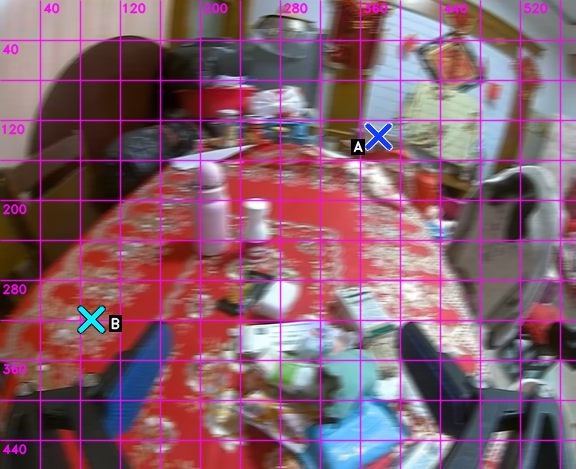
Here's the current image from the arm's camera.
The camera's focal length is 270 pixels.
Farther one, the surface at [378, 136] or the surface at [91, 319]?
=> surface at [378, 136]
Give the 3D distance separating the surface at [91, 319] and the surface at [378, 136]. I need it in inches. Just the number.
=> 37
